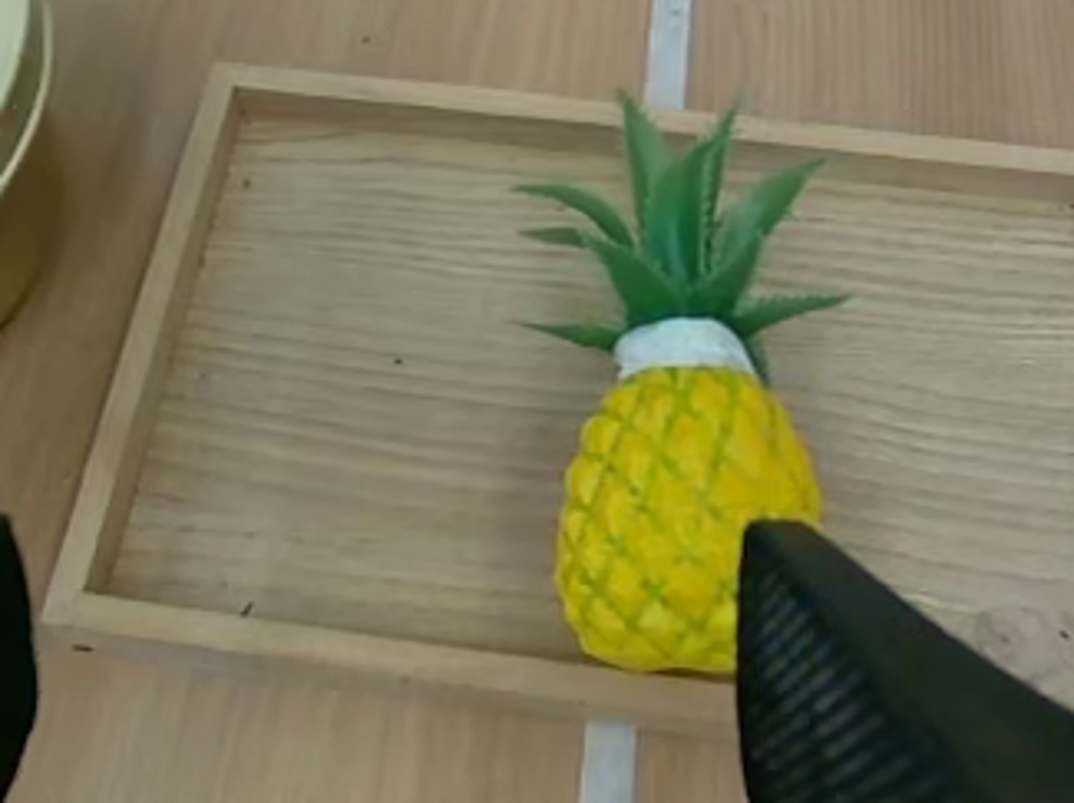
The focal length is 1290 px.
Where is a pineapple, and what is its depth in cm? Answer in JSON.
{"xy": [692, 454], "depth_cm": 26.2}
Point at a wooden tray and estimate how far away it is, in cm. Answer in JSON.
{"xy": [338, 431], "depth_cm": 32.8}
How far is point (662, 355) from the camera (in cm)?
28.1
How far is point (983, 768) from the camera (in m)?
0.07
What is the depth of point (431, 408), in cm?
33.1
